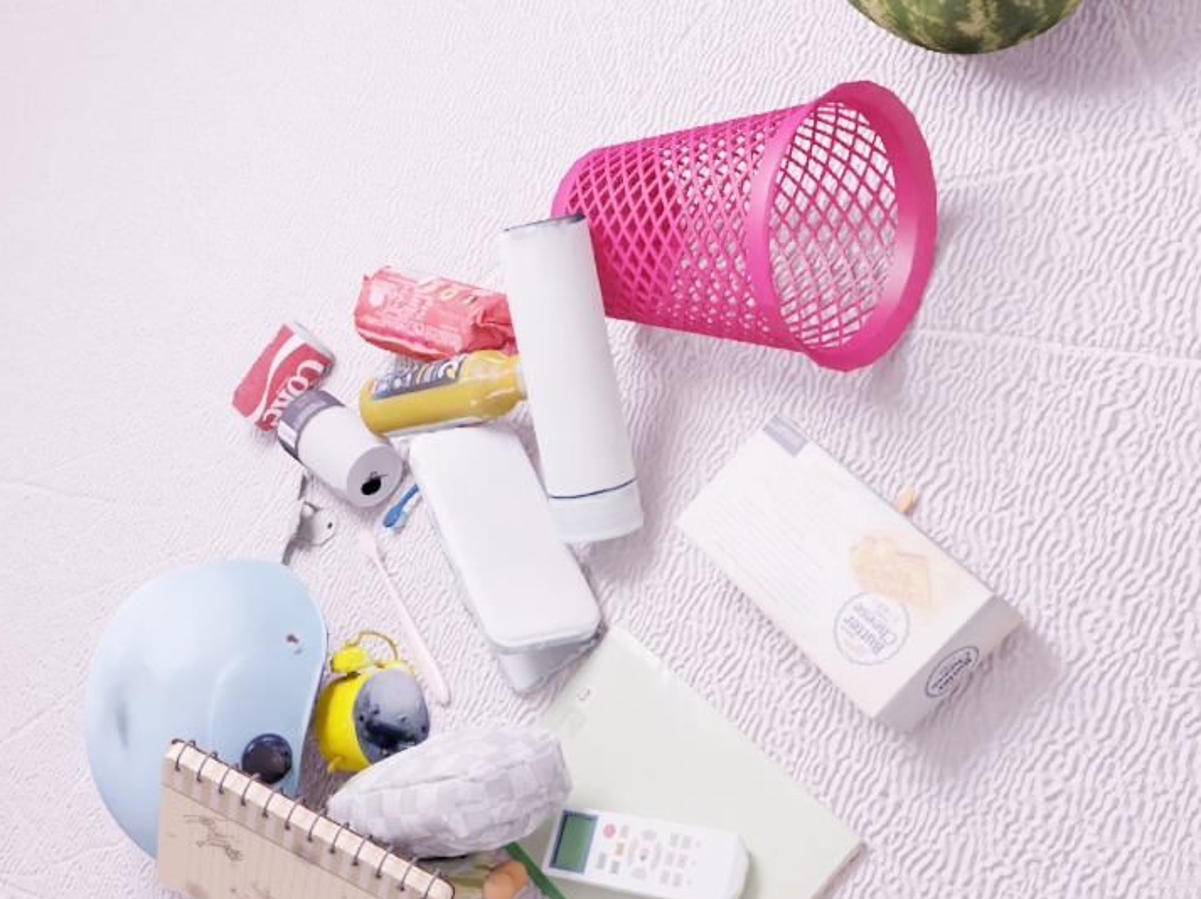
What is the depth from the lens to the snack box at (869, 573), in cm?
99.4
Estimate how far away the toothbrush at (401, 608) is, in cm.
125.1
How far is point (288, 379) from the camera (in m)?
1.380
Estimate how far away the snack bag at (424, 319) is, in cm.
128.4
